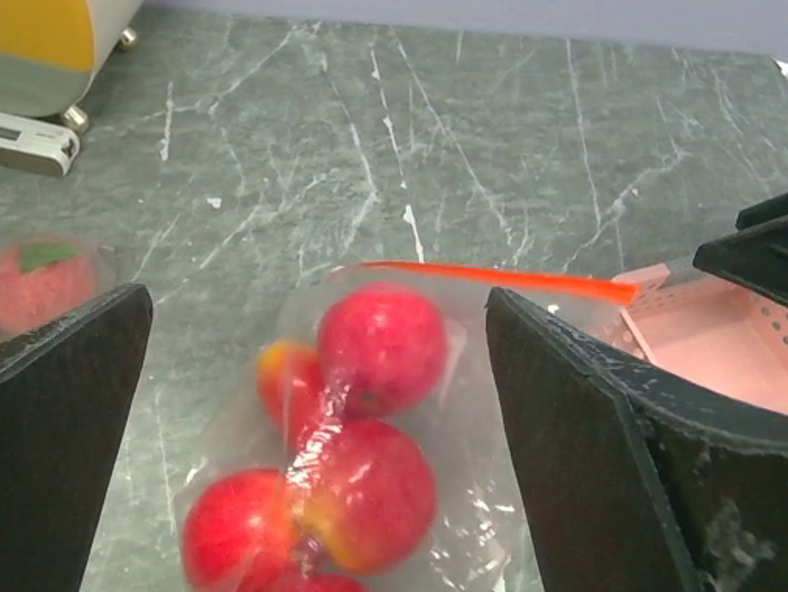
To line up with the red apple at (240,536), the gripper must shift left.
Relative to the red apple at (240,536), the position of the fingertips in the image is higher.
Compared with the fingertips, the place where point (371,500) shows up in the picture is lower.
